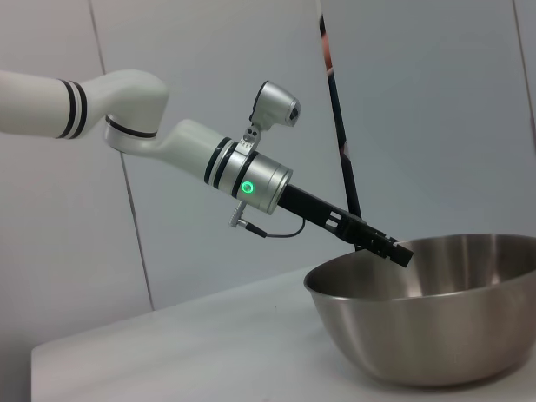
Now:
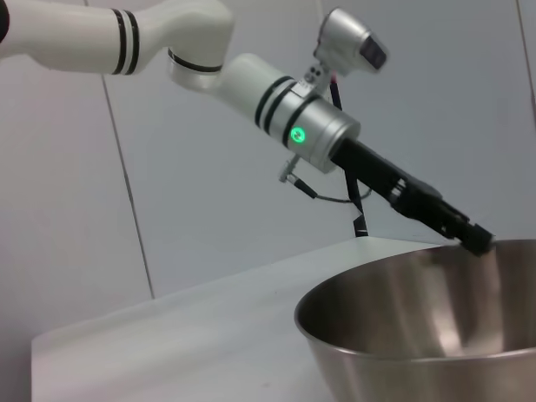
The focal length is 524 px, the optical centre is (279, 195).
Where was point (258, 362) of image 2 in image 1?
[257, 377]
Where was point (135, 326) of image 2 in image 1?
[135, 339]
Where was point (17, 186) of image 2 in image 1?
[21, 196]
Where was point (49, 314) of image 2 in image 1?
[49, 325]
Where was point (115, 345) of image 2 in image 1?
[114, 357]
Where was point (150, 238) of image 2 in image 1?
[152, 250]
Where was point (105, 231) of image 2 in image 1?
[107, 242]
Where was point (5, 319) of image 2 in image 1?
[6, 328]
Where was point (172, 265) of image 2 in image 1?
[173, 277]
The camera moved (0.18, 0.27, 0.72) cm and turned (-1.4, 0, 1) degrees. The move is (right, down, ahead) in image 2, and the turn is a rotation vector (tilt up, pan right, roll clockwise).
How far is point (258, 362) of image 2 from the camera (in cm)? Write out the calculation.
Same point in image 1: (257, 377)
Lens distortion: small
Corrected for the turn = (257, 377) rotated by (1.4, 0, -1) degrees = (260, 363)
Disparity in x = 260 - 258 = 2 px, too small to triangulate
Estimated depth ≈ 52.5 cm
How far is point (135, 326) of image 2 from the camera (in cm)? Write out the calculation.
Same point in image 1: (135, 339)
Lens distortion: small
Corrected for the turn = (135, 339) rotated by (1.4, 0, -1) degrees = (138, 328)
Disparity in x = 138 - 135 = 3 px, too small to triangulate
Estimated depth ≈ 73.7 cm
